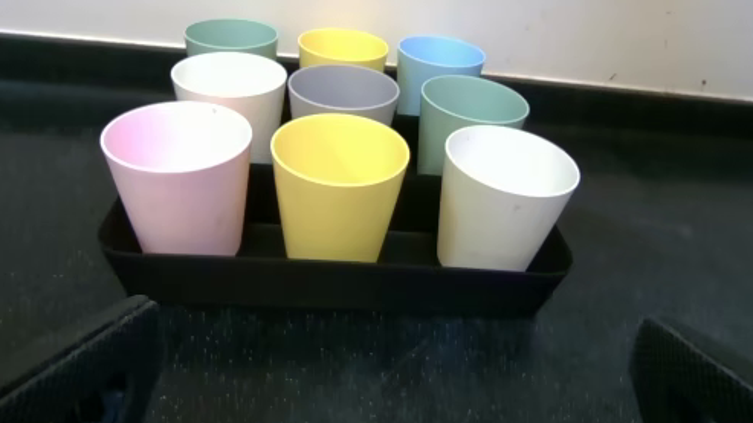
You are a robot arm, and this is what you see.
How wide should I open the fingers to get around the yellow cup at column 339, row 151?
A) 131 mm
B) 67 mm
B

So how far is the white cup at column 509, row 170 from the yellow cup at column 339, row 151?
A) 110 mm
B) 67 mm
A

Before I do anything, I need to know how wide the white cup at column 509, row 170 is.
A) 67 mm
B) 116 mm
A

How far off is the black tray from whoever took this picture?
A) 278 mm
B) 411 mm
A

